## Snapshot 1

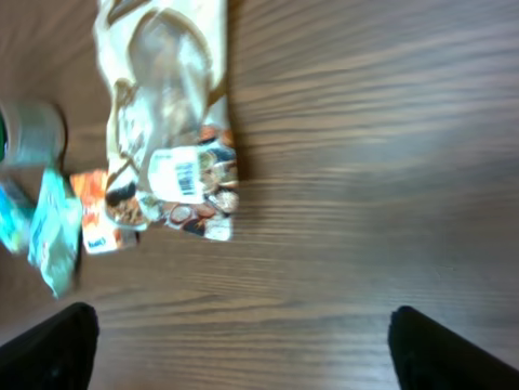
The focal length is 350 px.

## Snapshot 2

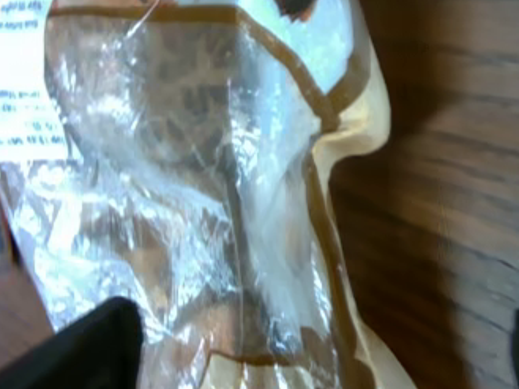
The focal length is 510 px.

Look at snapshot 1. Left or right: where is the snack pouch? left
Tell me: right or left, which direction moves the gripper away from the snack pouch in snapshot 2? right
